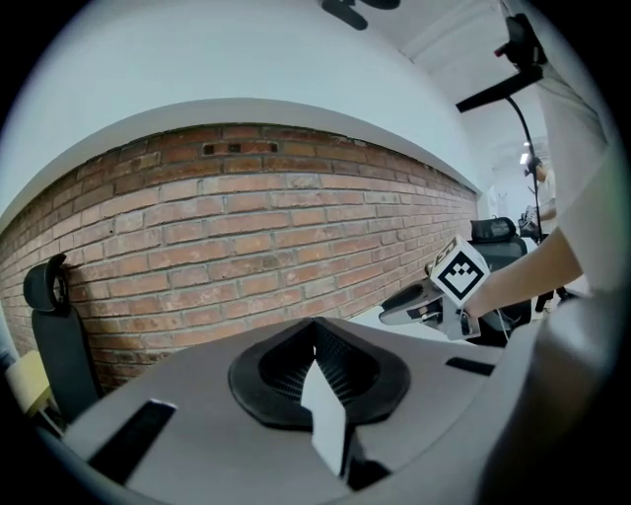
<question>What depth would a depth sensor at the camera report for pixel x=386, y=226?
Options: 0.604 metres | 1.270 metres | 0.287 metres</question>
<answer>0.604 metres</answer>
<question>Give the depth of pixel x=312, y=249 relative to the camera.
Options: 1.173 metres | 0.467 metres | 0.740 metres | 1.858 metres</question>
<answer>0.467 metres</answer>
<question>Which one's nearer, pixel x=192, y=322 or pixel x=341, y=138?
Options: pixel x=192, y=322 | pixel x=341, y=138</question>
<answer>pixel x=192, y=322</answer>
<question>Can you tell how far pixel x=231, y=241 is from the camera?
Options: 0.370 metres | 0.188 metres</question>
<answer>0.370 metres</answer>
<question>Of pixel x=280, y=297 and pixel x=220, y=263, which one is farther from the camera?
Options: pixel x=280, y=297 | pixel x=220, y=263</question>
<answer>pixel x=280, y=297</answer>
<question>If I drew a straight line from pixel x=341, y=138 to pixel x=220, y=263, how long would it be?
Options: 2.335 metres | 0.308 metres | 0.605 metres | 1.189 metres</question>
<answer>0.605 metres</answer>
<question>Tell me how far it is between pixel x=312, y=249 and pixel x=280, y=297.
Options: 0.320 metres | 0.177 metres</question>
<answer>0.177 metres</answer>
